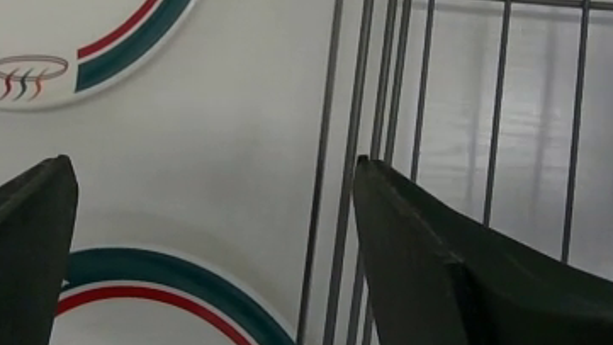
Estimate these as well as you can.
What's the forward offset of the dish rack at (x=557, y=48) from the fingertips along the tool axis?
[A] 2.6in
[B] 8.2in
[C] 1.5in
[D] 4.6in
-> D
Operator check: the dish rack left or right of TCP?
[A] left
[B] right
-> B
